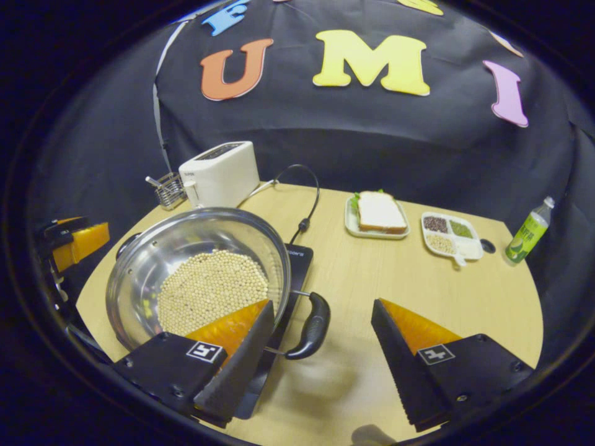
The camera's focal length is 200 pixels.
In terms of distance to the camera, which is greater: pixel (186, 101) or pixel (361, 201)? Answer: pixel (186, 101)
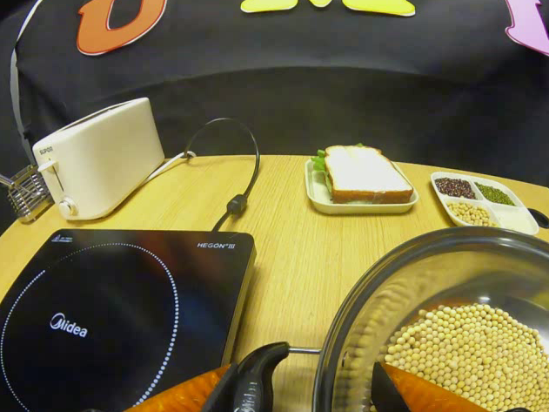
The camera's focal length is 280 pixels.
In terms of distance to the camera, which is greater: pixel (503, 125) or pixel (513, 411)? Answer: pixel (503, 125)
